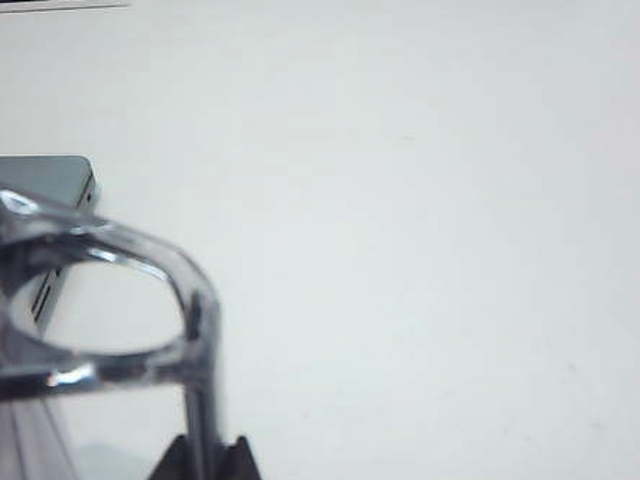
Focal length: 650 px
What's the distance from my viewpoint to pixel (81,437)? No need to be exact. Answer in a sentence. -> The camera sees pixel (81,437) at a depth of 0.24 meters.
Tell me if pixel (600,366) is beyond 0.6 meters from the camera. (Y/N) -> N
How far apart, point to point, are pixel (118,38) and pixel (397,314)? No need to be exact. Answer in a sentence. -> Pixel (118,38) and pixel (397,314) sit about 0.31 meters from each other.
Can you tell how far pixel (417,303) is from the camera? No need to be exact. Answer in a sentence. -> From the lens, pixel (417,303) is about 0.28 meters away.
